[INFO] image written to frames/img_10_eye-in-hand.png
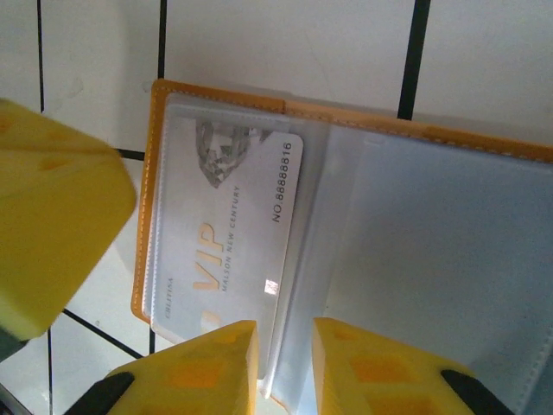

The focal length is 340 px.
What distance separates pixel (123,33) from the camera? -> I'd estimate 149 mm.
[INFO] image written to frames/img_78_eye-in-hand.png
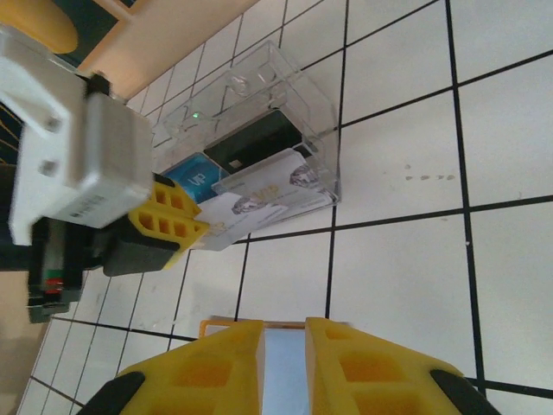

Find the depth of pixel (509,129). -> It's about 216 mm away.
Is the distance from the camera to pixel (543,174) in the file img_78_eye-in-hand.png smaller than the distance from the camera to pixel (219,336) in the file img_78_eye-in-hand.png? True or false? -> False
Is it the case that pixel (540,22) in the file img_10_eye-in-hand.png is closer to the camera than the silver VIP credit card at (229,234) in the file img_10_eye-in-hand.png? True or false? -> True
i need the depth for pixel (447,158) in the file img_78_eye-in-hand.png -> That's 236 mm.
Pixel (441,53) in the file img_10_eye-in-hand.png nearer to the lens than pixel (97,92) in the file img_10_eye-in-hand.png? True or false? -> True
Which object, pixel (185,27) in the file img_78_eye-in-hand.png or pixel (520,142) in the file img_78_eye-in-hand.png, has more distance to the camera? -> Pixel (185,27) in the file img_78_eye-in-hand.png sits farther back.
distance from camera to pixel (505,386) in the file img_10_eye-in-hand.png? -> 82 mm, roughly.
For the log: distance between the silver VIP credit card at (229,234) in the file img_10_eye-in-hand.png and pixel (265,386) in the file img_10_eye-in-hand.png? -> approx 56 mm
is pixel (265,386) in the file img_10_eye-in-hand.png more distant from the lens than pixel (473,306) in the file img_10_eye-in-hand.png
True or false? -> True
